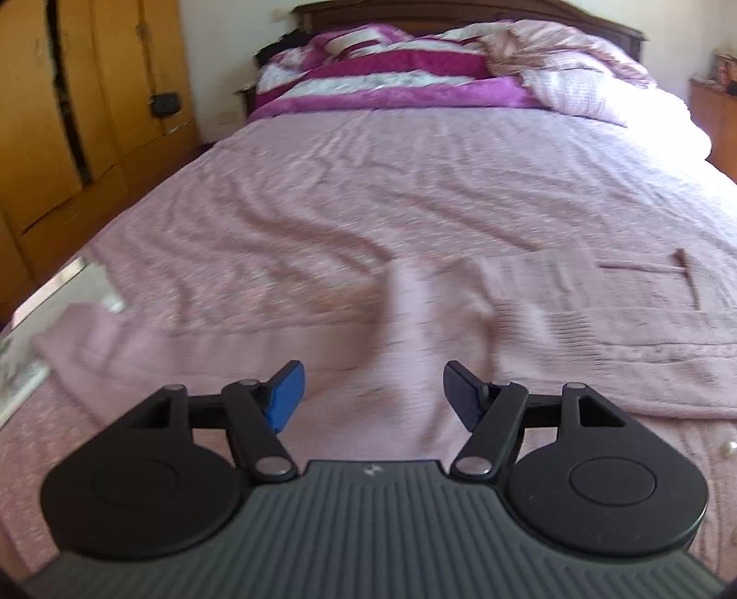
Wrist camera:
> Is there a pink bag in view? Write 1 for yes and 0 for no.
0
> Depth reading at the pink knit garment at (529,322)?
0.233 m.
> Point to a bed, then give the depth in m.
(414,175), 0.514 m
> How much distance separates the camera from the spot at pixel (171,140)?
1.961 m.
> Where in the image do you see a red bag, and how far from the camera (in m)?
No red bag in this image.
